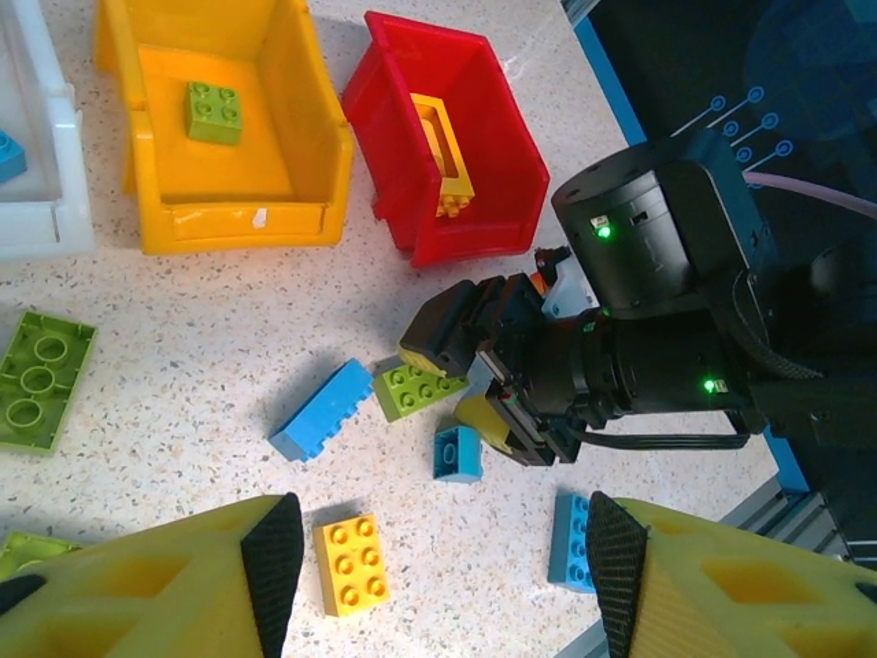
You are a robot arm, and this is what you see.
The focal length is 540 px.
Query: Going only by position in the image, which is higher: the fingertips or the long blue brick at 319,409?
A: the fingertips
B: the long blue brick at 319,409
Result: B
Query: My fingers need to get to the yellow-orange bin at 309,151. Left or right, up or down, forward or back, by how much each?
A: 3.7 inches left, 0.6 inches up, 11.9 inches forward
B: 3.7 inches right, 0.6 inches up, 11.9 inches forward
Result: A
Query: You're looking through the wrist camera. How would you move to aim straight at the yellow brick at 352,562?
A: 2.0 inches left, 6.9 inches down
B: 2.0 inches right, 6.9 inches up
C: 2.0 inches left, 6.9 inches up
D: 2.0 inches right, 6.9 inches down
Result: A
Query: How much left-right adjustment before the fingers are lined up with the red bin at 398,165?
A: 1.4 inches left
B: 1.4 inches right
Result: A
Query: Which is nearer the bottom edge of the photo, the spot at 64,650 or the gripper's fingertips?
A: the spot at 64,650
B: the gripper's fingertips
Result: A
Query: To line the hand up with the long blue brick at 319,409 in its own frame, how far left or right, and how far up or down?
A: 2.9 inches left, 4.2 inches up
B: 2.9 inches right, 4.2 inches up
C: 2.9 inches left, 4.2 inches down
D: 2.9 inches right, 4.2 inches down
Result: C
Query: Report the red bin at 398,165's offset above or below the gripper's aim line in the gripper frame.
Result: 0.1 inches up.
